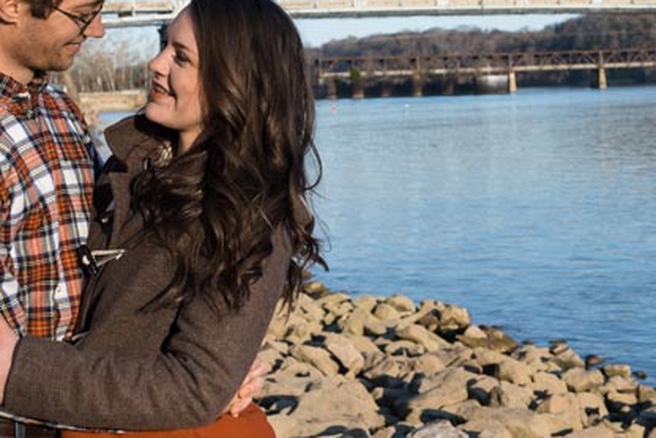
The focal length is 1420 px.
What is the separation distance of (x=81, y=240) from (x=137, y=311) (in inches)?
6.4

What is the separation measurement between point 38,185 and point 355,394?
19.6ft

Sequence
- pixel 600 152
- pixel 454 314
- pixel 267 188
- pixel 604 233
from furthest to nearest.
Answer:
pixel 600 152
pixel 604 233
pixel 454 314
pixel 267 188

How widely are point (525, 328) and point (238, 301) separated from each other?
12098 mm

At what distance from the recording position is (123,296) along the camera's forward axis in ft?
6.79

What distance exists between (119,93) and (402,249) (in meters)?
50.9

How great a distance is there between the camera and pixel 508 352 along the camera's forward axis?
38.6 feet

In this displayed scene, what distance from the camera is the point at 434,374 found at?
906cm

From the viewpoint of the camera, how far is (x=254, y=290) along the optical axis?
6.60 ft

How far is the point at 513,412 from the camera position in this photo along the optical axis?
25.2 feet

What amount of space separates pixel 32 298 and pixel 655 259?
16.4 meters

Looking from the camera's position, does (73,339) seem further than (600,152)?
No

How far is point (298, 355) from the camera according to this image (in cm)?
964

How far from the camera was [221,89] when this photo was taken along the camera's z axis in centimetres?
205

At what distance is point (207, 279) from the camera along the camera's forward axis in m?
1.98

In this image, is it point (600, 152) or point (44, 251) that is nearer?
point (44, 251)

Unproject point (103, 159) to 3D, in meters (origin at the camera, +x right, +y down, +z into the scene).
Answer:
(-0.36, -0.10, 2.34)

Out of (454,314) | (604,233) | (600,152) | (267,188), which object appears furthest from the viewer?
(600,152)

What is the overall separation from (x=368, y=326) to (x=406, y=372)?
2458mm

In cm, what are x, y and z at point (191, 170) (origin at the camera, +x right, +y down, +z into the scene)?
(-19, -7, 207)

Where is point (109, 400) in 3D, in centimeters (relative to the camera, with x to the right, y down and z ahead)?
(-29, 24, 197)

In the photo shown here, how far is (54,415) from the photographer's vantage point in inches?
77.9

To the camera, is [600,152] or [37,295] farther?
[600,152]
